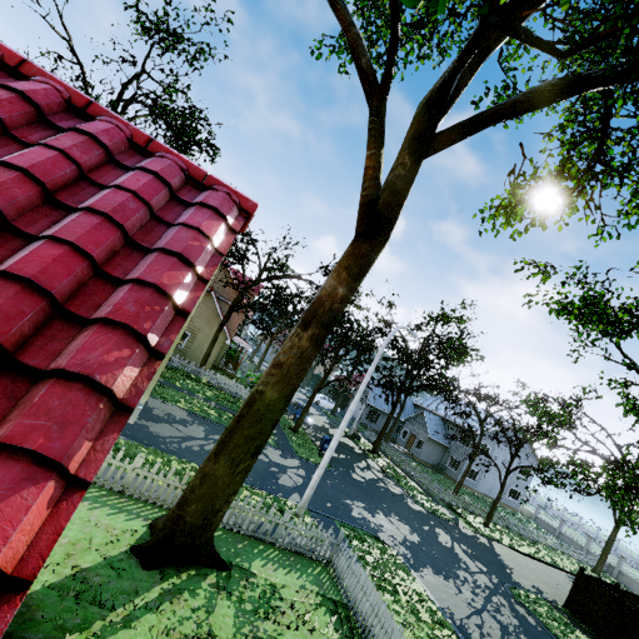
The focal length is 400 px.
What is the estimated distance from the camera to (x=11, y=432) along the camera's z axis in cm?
186

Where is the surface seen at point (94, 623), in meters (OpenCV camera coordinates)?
(-3.65, 4.97, 6.64)

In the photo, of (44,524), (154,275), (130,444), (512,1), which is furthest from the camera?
(130,444)

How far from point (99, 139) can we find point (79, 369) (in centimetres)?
229

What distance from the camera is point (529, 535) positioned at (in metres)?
34.1

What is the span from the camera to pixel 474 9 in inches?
595

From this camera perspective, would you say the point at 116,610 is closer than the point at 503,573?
Yes

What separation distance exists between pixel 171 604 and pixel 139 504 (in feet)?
11.9

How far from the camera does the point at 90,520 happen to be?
29.9 ft

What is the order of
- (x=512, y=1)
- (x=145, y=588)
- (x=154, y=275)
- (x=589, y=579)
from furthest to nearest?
(x=589, y=579) > (x=512, y=1) > (x=145, y=588) > (x=154, y=275)

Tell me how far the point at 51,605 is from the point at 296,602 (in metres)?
5.50

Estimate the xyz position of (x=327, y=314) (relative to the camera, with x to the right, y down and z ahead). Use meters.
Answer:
(0.22, -0.11, 10.18)

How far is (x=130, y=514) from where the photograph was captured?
399 inches

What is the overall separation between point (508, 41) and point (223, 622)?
945 inches

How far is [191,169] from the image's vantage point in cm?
402

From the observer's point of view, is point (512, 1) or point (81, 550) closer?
point (81, 550)

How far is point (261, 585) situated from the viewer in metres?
9.81

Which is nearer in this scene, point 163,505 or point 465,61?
point 465,61

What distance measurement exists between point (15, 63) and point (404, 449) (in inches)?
2003

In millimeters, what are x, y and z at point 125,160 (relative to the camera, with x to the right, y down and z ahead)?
(-1702, -1399, 3657)

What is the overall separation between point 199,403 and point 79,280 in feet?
74.9

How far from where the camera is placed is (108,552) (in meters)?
8.40

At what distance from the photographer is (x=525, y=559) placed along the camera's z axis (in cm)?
2685
